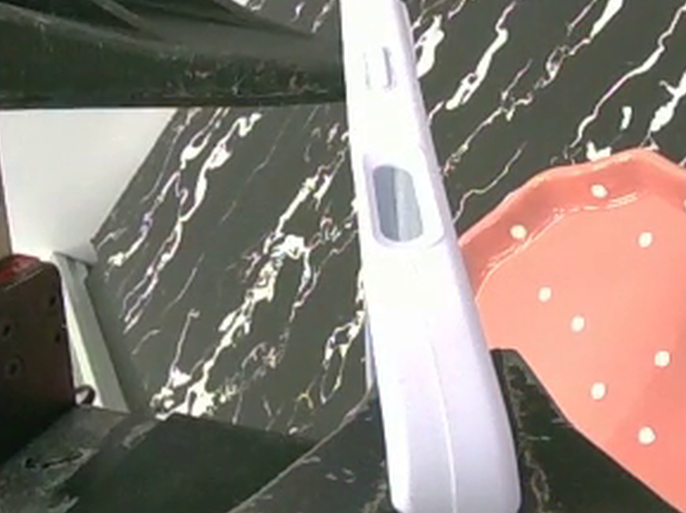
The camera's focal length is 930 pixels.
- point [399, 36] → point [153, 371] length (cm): 51
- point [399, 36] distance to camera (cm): 16
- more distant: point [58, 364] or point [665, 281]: point [665, 281]
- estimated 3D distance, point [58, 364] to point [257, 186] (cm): 40
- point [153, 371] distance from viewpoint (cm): 65
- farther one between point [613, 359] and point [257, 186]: point [257, 186]
